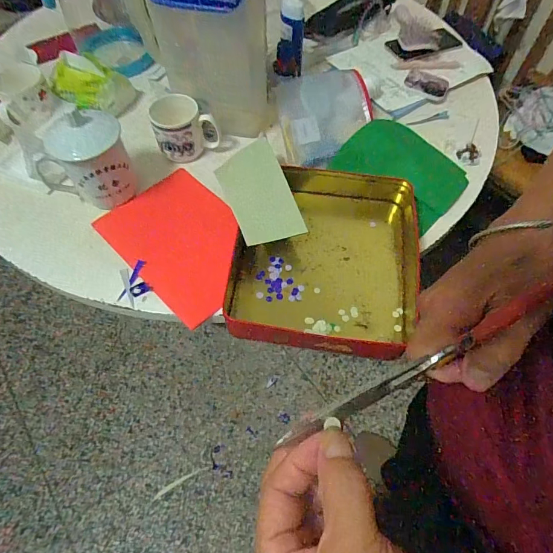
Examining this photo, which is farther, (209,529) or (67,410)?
(67,410)

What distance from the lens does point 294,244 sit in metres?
0.568

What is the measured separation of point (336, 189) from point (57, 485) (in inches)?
41.85

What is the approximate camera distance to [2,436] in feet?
3.537

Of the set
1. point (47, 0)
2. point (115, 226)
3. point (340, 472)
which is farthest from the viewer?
point (47, 0)

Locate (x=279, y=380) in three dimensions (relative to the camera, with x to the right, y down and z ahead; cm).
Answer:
(0.8, 31.9, 117.8)

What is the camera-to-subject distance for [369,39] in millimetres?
848

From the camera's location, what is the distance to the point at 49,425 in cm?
109.8

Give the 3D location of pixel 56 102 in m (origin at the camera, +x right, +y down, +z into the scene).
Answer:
(-0.374, -0.296, 0.650)

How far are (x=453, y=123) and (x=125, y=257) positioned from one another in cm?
61.9

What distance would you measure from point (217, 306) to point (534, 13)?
125.4cm

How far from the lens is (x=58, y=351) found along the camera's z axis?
1.213 m

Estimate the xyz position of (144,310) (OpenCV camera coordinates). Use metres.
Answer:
(-0.181, 0.047, 0.526)

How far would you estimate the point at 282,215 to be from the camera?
1.756ft

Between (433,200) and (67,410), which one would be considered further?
(67,410)

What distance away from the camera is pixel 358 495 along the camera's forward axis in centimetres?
17.7

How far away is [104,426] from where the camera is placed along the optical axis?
110.6 cm

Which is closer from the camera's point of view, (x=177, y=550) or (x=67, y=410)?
(x=177, y=550)

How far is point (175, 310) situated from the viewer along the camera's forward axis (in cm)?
52.0

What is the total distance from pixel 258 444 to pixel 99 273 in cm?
75.0

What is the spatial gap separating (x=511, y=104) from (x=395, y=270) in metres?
0.991

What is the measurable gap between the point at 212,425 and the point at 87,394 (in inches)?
15.50

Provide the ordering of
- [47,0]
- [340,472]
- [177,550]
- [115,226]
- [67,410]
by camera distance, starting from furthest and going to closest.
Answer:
1. [67,410]
2. [177,550]
3. [47,0]
4. [115,226]
5. [340,472]
